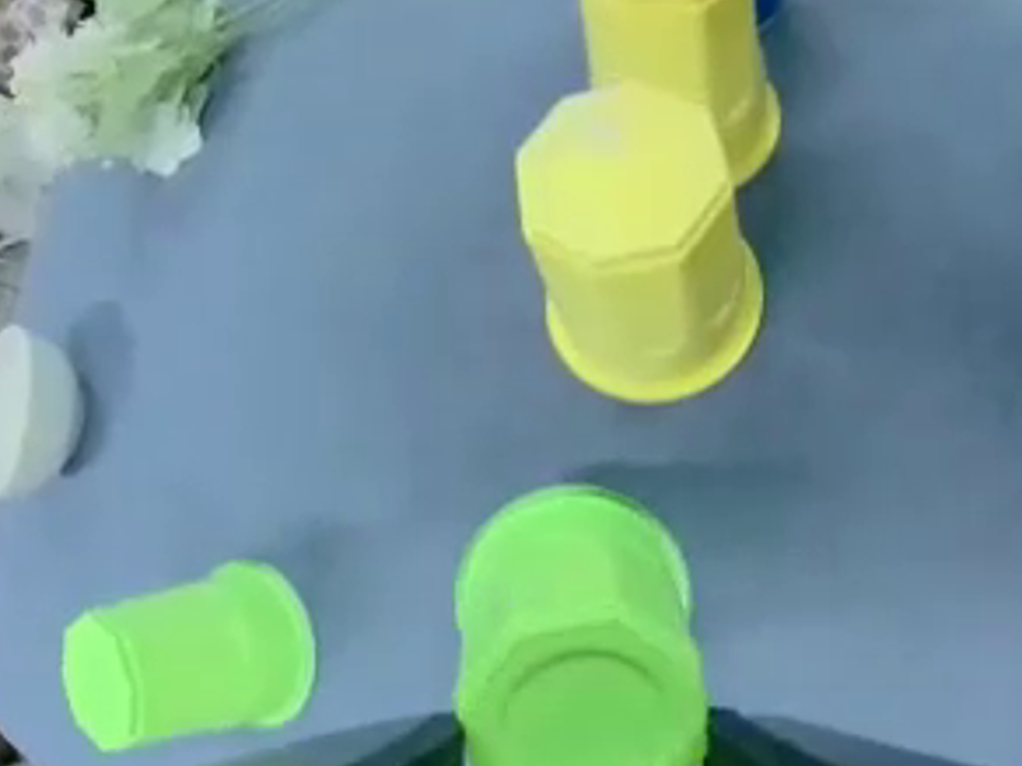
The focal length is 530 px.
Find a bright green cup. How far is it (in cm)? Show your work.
Pixel: (575, 666)
Opposite edges: (457, 678), (696, 640)
Apparent span = √((696 − 457)² + (678 − 640)²) = 242 px
Real span ≈ 4.5 cm
Depth = focal length × real span ÷ apparent span = 530 × 4.5 ÷ 242 = 9.9 cm
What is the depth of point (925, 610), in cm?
15.1
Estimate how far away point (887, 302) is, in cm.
16.2
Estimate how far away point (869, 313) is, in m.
0.16
